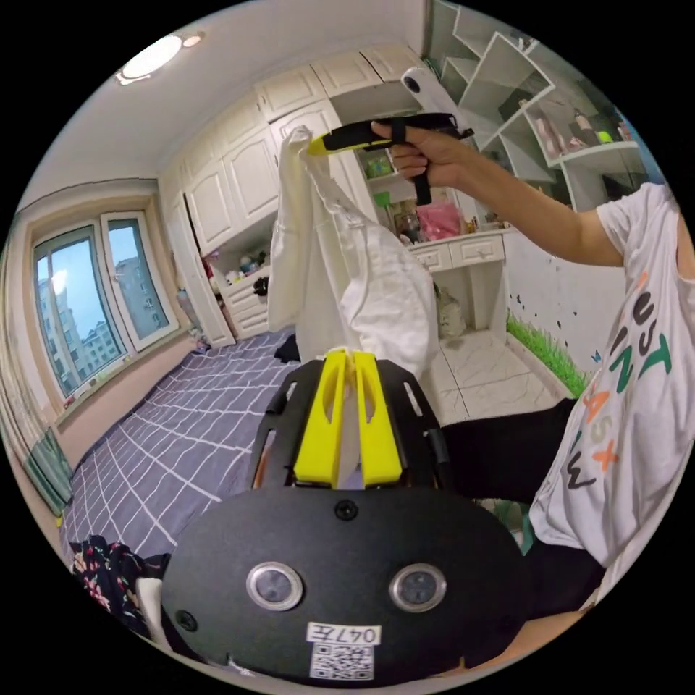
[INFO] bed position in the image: [182, 441]
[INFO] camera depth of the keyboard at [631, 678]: Not in view
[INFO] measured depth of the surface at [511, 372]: 1.5 m
